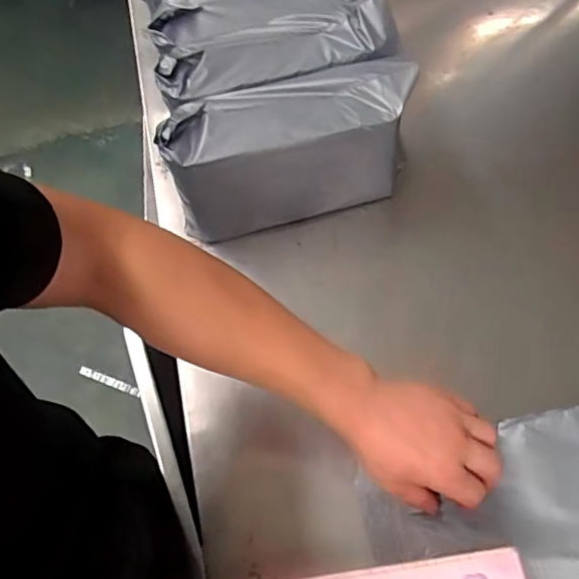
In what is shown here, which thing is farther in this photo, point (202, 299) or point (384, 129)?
point (384, 129)

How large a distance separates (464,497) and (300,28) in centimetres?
50.0

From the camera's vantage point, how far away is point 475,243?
2.443 feet

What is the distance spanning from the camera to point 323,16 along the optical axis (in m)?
0.63

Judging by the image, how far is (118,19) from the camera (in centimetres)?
225.5

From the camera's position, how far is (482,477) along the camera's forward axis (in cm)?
47.8

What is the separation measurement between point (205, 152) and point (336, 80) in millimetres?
149

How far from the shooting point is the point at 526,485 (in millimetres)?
525

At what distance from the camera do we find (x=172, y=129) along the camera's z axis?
0.58 m

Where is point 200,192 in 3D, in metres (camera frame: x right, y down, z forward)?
(-0.089, -0.099, 0.611)

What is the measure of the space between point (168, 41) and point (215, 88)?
0.10 m

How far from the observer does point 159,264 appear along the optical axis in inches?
16.32

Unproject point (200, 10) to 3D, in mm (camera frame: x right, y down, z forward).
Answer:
(-98, -312, 669)

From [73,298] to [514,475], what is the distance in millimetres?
400

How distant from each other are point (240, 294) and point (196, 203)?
0.719 feet

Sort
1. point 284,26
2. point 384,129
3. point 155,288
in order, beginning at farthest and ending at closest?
point 284,26 → point 384,129 → point 155,288

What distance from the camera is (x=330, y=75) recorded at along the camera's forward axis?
0.60 metres

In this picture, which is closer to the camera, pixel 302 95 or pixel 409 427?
pixel 409 427

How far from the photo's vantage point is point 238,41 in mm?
663

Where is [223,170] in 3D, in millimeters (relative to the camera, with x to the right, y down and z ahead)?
(-63, -116, 583)

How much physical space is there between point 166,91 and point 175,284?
0.935ft

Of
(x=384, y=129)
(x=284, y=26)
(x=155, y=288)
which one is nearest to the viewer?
(x=155, y=288)
